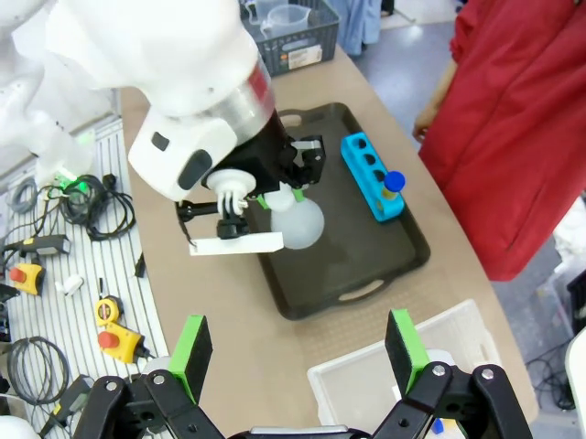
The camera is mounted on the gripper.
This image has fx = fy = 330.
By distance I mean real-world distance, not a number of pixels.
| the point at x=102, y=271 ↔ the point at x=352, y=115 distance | 708 mm |
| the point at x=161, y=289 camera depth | 589 mm |
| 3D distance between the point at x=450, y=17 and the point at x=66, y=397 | 3368 mm |
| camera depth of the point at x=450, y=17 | 2261 mm |
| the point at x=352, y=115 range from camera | 666 mm |
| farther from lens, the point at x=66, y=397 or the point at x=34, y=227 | the point at x=34, y=227 |
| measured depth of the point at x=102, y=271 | 750 mm |
